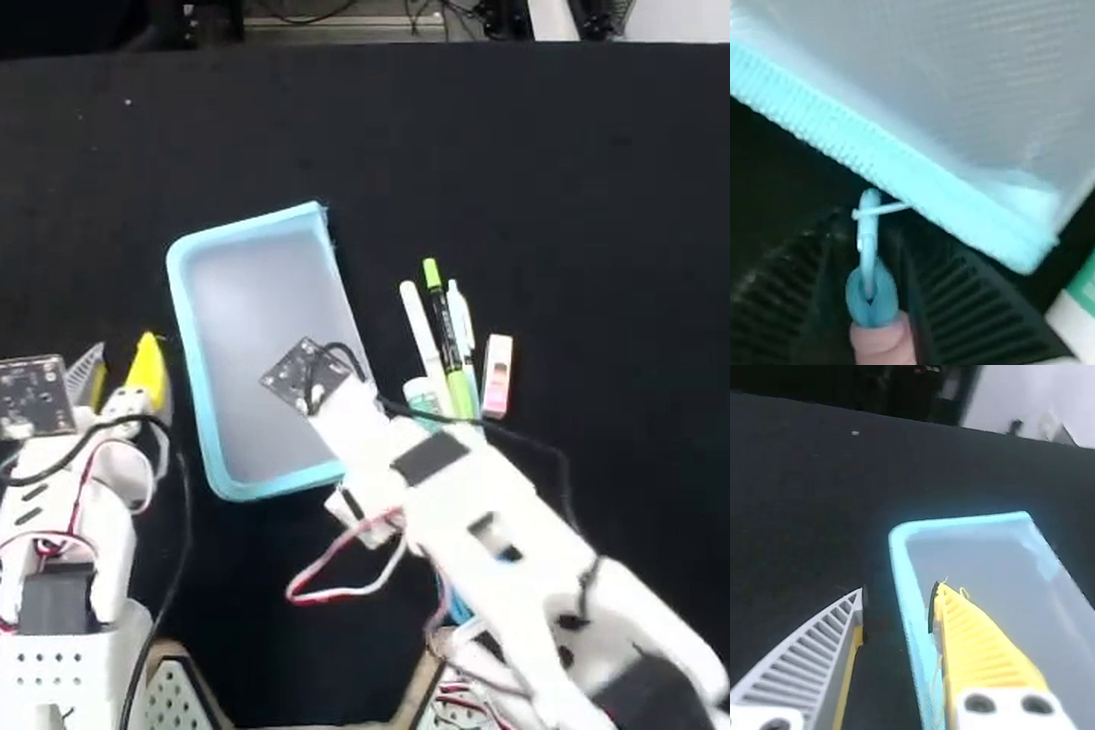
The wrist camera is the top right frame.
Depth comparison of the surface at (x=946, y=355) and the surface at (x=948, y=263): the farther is the surface at (x=948, y=263).
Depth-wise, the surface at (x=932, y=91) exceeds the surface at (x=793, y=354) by 1.5 in.
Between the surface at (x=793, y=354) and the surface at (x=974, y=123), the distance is 2.7 in.
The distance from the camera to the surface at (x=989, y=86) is 4.9 in.
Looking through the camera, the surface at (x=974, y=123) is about 5.0 in away.
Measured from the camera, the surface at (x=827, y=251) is 4.3 in away.
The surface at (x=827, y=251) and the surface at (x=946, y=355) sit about 1.4 in from each other.
